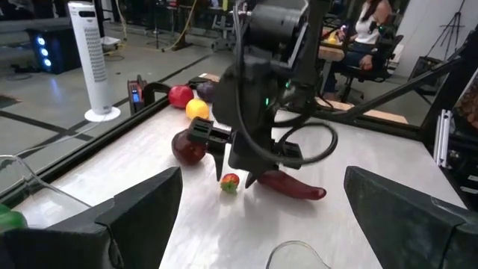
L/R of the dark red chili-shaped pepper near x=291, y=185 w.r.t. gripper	right
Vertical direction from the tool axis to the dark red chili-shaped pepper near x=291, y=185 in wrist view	down
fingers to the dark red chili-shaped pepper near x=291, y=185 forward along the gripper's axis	0.270 meters
